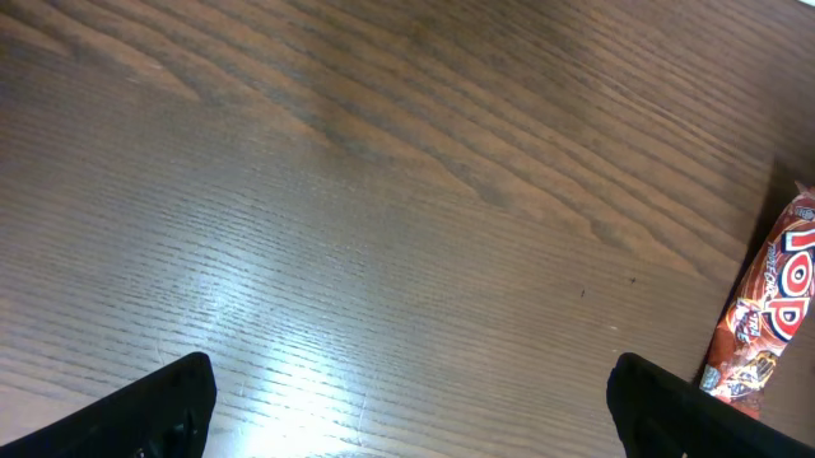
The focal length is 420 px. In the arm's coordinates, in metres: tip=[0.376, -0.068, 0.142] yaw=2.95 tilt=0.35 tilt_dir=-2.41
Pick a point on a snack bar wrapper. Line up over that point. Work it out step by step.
Snack bar wrapper: pixel (762, 319)
Where the gripper would land: (353, 242)
Offset right in the picture: about 0.279 m
Offset up in the picture: about -0.060 m
Picture right, in the arm's axes = (cos(yaw), sin(yaw)) = (cos(2.95), sin(2.95)) = (-0.982, 0.190)
Picture up, in the arm's axes = (-sin(yaw), cos(yaw)) = (-0.190, -0.982)
Move = offset right * picture right + offset up * picture up = 0.279 * (-0.982, 0.190) + (-0.060) * (-0.190, -0.982) = (-0.263, 0.112) m
Goal = tip + move = (0.376, -0.068) + (-0.263, 0.112) = (0.113, 0.044) m
Distance to move = sqrt((-0.263)^2 + 0.112^2) = 0.286 m
Lined up to begin with (within 0.02 m)? 0.286 >= 0.02, so no
